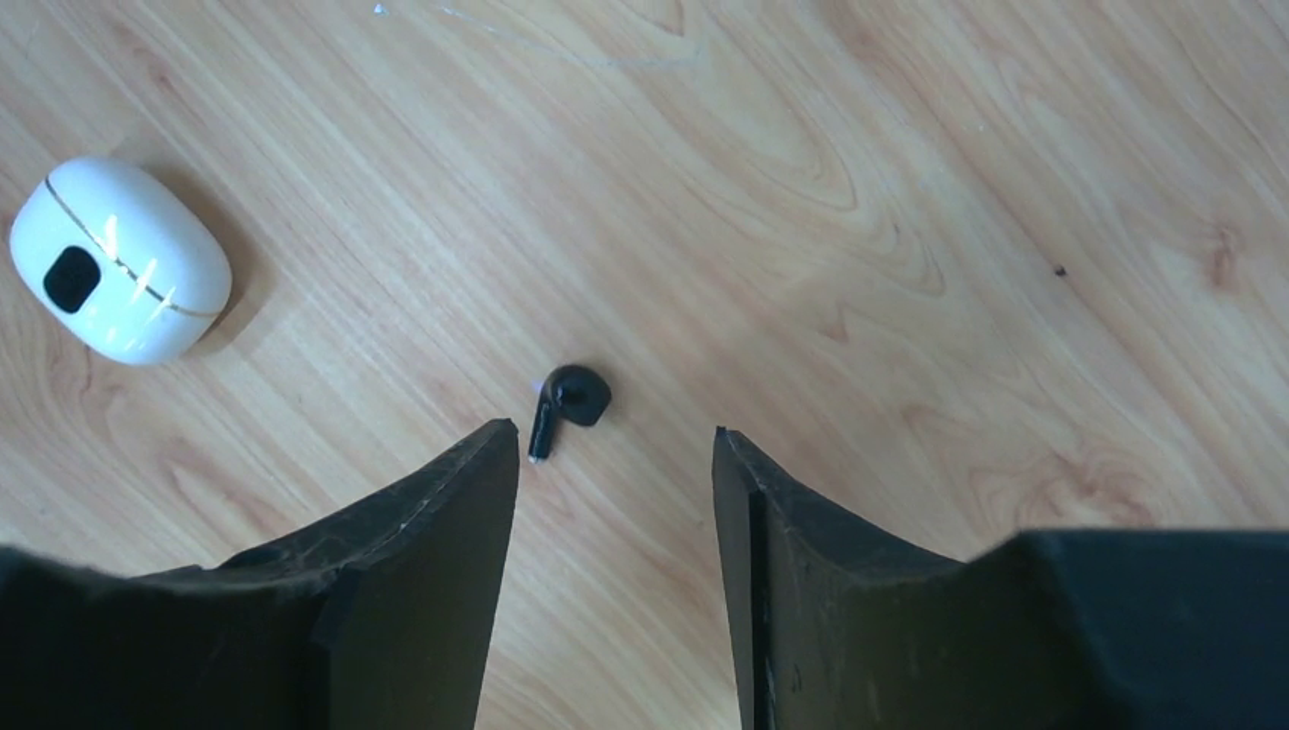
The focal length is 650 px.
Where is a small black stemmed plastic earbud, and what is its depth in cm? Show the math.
Position in the image: (575, 399)
Endpoints: (531, 440), (598, 374)
Apparent size = √((598 − 531)² + (440 − 374)²) = 94 px
Actual size ≈ 2.7 cm
Depth = focal length × actual size ÷ apparent size = 650 × 2.7 ÷ 94 = 18.7 cm
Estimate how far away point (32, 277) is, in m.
0.170
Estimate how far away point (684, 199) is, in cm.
17.2
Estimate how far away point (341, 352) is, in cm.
18.9
